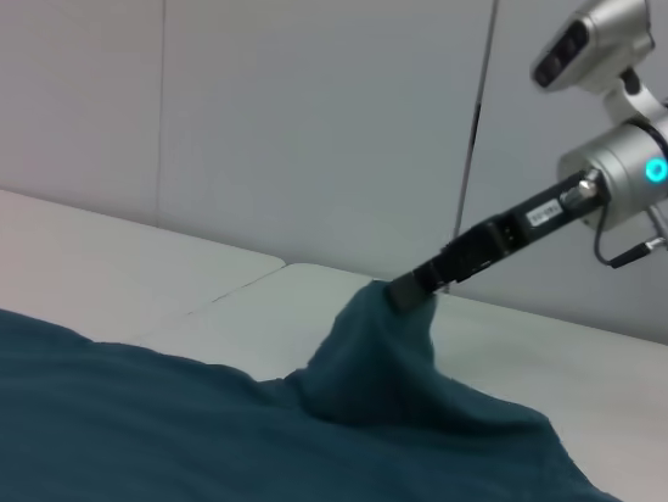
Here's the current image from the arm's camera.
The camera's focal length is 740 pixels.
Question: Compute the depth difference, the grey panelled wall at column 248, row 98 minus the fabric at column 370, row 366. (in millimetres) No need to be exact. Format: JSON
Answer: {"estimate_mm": 370}

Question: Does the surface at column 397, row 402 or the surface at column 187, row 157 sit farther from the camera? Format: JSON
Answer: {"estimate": "surface at column 187, row 157"}

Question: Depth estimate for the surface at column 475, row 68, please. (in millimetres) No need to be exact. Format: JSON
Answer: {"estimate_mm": 766}

